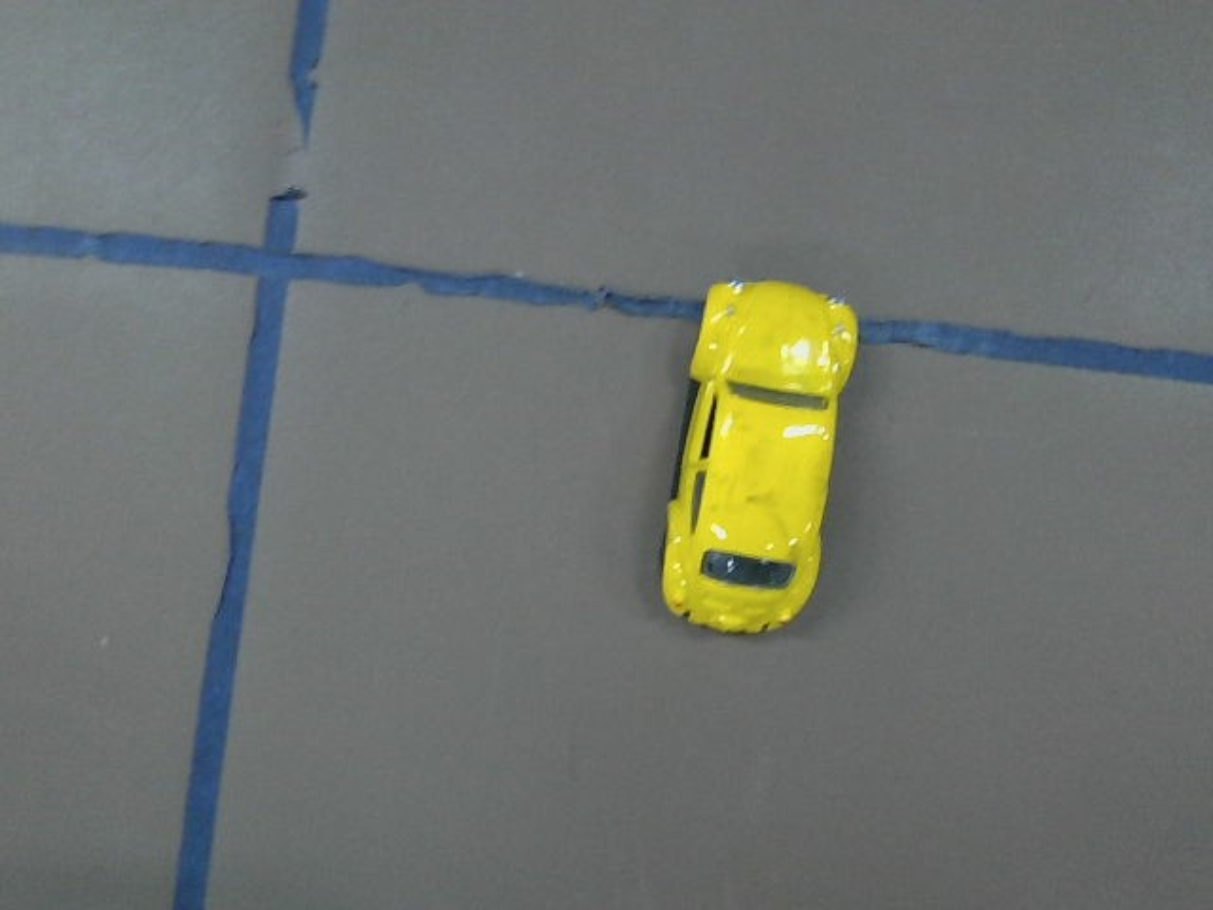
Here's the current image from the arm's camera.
Question: Looking at the picture, what's the actual width of the yellow beetle toy car seen at column 778, row 342?
Answer: 4.4 cm

